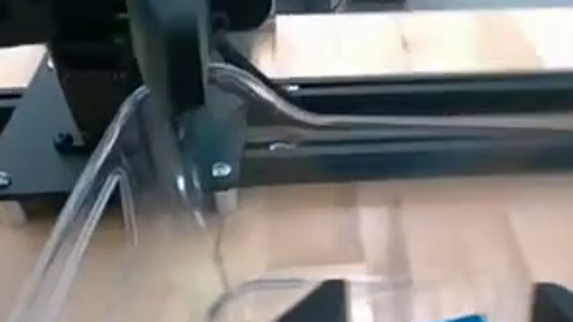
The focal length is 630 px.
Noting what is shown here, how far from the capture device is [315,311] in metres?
0.090

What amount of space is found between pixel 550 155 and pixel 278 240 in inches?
6.26

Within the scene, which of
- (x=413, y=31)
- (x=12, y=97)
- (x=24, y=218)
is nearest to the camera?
(x=24, y=218)

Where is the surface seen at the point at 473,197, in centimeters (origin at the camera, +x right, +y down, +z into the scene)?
(10.1, 1.9, 32.5)

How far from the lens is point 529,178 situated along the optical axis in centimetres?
33.4

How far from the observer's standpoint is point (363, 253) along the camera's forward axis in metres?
0.301

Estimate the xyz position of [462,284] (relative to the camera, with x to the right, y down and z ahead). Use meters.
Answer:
(0.082, 0.058, 0.281)

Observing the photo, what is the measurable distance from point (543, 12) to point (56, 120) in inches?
14.27

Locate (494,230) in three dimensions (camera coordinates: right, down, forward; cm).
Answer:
(10.6, 3.5, 30.5)

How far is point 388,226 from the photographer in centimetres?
31.4

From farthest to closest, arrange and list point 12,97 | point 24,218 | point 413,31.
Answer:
point 413,31
point 12,97
point 24,218

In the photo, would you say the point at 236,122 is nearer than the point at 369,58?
Yes

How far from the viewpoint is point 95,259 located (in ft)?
1.022

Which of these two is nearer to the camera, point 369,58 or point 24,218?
point 24,218

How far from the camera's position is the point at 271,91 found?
365 millimetres

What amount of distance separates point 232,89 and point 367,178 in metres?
0.090

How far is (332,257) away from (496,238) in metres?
0.083

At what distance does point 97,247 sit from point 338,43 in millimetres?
231

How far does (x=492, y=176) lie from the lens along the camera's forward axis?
338 mm

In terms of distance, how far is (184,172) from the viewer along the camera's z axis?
326 mm

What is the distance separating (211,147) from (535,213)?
17.3 centimetres

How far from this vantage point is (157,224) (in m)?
0.327
